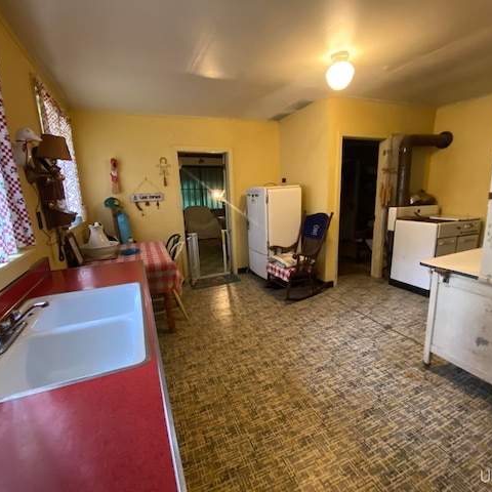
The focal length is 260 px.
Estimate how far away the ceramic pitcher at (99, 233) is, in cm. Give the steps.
Endpoints: (96, 221), (96, 248)
Real span ≈ 26.0 cm
Apparent span = 248 − 221 = 27 px
Distance = focal length × real span ÷ apparent span = 260 × 26.0 ÷ 27 = 250.4 cm
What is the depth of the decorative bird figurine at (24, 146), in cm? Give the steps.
Endpoints: (33, 131), (14, 162)
Real span ≈ 20.8 cm
Apparent span = √((33 − 14)² + (162 − 131)²) = 36 px
Distance = focal length × real span ÷ apparent span = 260 × 20.8 ÷ 36 = 150.2 cm
